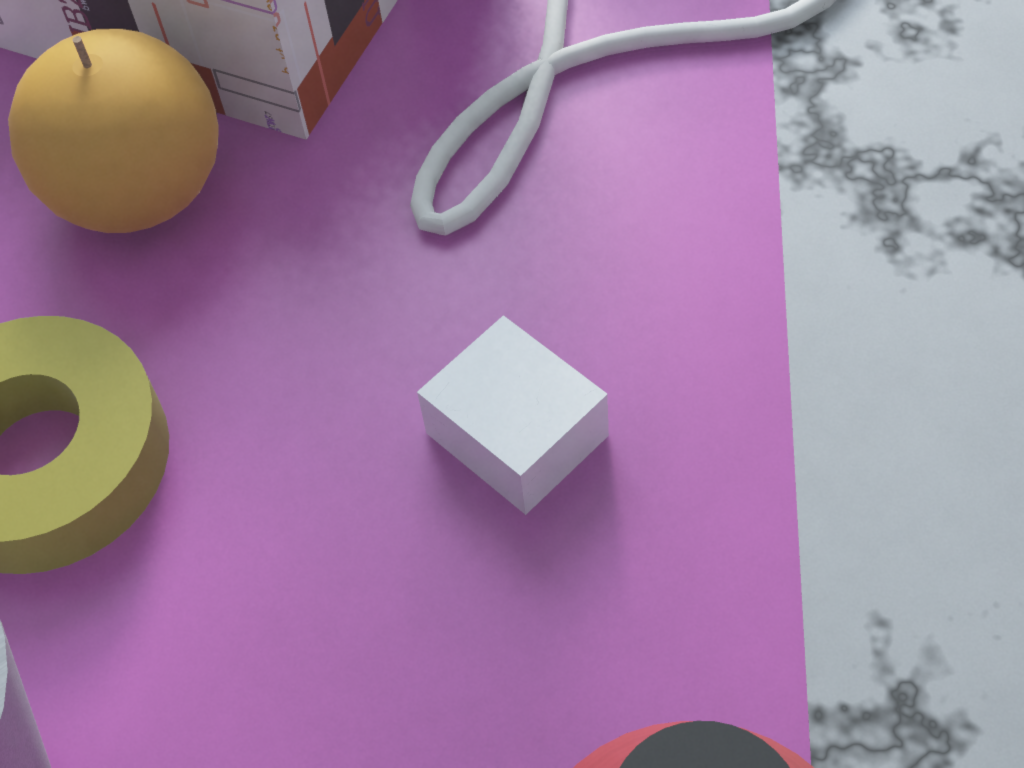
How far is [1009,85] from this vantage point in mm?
494

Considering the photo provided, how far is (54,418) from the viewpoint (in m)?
0.452

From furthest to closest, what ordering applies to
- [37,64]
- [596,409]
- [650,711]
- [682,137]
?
1. [682,137]
2. [37,64]
3. [596,409]
4. [650,711]

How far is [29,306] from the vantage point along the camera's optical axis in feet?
1.556

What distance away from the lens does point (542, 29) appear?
52.2 centimetres

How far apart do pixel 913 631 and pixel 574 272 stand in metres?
0.143

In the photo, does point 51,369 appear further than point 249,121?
No

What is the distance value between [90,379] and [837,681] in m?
0.214

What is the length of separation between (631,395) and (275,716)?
5.14 inches

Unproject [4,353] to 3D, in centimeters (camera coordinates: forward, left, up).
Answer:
(44.2, 14.1, 0.9)

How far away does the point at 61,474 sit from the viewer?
419 mm

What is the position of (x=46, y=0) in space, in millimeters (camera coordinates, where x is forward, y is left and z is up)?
(499, 147, 121)

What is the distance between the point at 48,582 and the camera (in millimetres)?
424

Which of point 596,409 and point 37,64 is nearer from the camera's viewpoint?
point 596,409

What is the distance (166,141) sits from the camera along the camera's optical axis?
451 mm

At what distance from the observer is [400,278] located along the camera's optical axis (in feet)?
1.544

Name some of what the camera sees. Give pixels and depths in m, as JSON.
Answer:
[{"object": "block", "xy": [514, 413], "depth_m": 0.417}]

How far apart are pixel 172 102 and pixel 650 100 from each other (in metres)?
0.149
